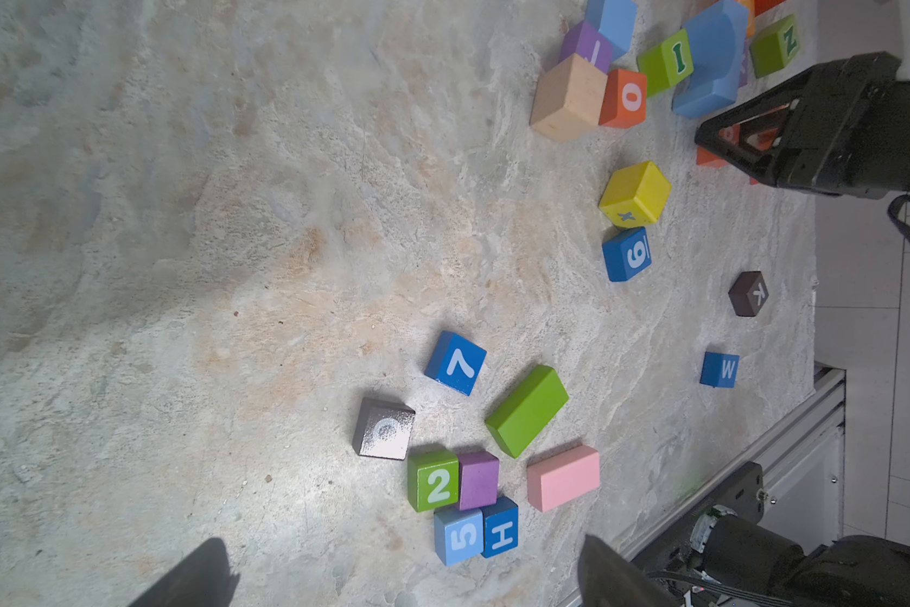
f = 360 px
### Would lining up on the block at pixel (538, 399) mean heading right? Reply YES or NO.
YES

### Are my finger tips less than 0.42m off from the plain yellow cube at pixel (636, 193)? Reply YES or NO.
YES

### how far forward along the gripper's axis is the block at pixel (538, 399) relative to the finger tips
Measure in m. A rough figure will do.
0.14m

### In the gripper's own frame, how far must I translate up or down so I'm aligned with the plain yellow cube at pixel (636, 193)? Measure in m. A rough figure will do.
up 0.06m

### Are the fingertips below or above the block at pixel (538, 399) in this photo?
below

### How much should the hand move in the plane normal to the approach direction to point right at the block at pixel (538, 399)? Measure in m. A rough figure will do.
right 0.09m, then down 0.06m

